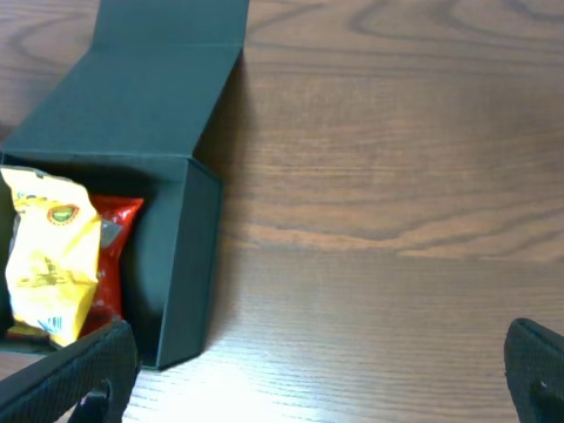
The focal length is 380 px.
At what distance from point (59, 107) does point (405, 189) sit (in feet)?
1.208

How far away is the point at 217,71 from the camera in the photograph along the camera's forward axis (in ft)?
1.371

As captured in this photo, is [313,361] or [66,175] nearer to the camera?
[313,361]

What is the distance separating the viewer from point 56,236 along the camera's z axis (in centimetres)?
35.0

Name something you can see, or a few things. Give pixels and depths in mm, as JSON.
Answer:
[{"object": "red packet", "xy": [120, 226], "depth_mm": 403}]

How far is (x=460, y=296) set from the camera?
0.342 m

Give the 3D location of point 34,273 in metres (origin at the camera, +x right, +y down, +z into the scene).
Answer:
(-0.219, 0.055, 0.357)

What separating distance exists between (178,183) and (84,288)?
5.38 inches

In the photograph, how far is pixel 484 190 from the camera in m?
0.355

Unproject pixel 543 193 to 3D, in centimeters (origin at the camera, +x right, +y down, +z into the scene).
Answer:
(25.1, -1.7, 34.3)

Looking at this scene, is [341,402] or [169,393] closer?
[341,402]

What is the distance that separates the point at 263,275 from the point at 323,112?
7.26 inches

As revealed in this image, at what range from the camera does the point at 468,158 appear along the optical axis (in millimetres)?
365

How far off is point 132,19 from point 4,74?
7.25 inches

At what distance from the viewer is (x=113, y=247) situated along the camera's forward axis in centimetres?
40.3

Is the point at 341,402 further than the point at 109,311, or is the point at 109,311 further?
the point at 109,311

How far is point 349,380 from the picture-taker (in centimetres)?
35.0

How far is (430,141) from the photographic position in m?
0.377
